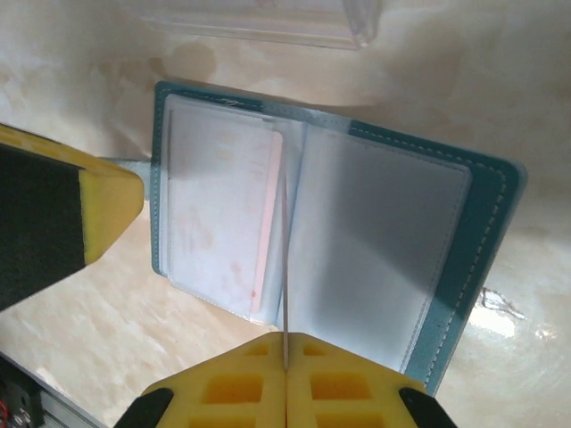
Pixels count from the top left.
the depth at the surface at (x=286, y=44)?
Relative to the camera, the surface at (x=286, y=44) sits at a depth of 5.3 inches.
What's the range from the camera to the surface at (x=310, y=108)?
In this image, the depth of the surface at (x=310, y=108) is roughly 5.4 inches.
What is the distance between the surface at (x=286, y=44) and the surface at (x=20, y=405), measured point to point?
The segment joining the surface at (x=286, y=44) and the surface at (x=20, y=405) has a length of 16.4 inches.
Would the surface at (x=502, y=23) be farther from the viewpoint than the surface at (x=517, y=330)?
no
